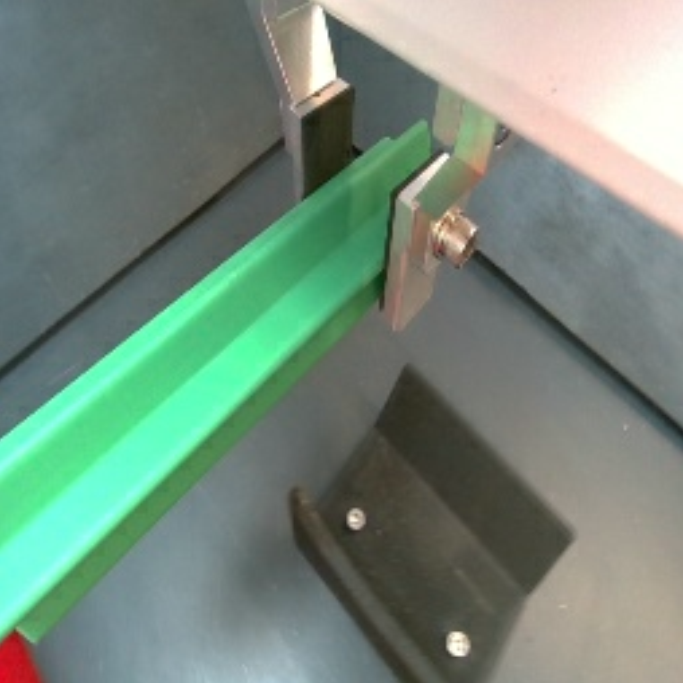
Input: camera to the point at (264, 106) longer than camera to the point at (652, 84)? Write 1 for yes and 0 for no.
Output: 1
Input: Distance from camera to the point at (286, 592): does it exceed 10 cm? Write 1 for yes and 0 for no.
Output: 1
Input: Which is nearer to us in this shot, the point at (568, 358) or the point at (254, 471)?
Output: the point at (254, 471)
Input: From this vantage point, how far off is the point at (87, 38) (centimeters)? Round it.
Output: roughly 30 cm
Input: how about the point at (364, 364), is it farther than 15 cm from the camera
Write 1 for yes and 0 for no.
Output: 1
